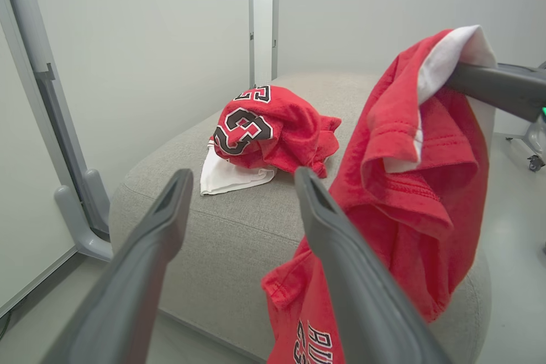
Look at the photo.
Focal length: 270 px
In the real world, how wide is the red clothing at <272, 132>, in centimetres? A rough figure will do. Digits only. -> 10
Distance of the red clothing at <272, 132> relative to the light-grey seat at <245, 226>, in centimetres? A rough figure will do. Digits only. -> 12
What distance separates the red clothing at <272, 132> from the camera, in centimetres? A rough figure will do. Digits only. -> 33
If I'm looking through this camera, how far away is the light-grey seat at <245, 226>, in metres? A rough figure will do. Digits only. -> 0.34
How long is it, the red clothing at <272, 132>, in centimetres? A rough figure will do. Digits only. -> 16
